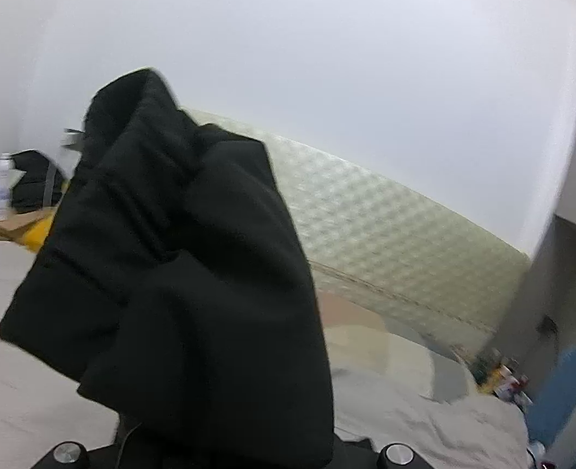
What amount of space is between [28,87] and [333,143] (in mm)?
1227

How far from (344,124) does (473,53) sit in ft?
2.115

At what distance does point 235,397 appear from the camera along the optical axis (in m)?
0.063

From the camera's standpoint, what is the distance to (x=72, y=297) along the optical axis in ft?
0.217

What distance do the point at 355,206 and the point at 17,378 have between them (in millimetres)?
1014

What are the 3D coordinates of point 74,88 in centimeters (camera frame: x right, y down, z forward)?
(-78.6, -59.7, 100.9)

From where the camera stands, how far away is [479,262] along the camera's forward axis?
43.46 inches

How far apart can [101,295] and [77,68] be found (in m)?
1.362

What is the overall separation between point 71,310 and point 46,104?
4.677 feet

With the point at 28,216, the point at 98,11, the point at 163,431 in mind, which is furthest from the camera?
the point at 98,11

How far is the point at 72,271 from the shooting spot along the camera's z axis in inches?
2.67

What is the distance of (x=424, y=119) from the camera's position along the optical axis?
1.069 m

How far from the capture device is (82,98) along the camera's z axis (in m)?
1.022

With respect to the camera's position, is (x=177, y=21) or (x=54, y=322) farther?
(x=177, y=21)

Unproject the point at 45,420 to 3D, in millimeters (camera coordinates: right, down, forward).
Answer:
(-350, 269, 337)

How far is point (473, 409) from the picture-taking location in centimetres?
75.2

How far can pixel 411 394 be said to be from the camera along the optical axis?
71.3cm

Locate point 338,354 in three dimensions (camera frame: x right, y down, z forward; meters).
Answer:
(0.126, 0.280, 0.753)

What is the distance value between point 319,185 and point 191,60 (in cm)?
61.0

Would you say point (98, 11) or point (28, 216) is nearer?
point (28, 216)

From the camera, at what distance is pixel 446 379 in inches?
33.68

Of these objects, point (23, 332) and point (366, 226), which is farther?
point (366, 226)

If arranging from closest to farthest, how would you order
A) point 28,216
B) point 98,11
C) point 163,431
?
point 163,431 < point 28,216 < point 98,11
